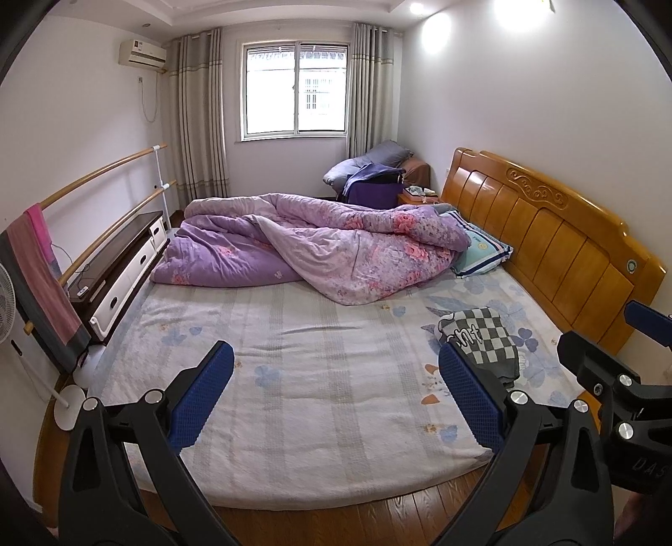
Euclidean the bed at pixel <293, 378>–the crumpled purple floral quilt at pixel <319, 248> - 0.64 m
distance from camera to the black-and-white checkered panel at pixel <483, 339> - 0.81 m
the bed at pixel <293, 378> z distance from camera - 0.78 m
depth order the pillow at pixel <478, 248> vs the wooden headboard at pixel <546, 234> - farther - The pillow
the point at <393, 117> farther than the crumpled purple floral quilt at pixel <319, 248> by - 1.81 m
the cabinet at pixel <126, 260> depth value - 1.62 m
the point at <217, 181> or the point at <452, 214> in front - The point at <452, 214>
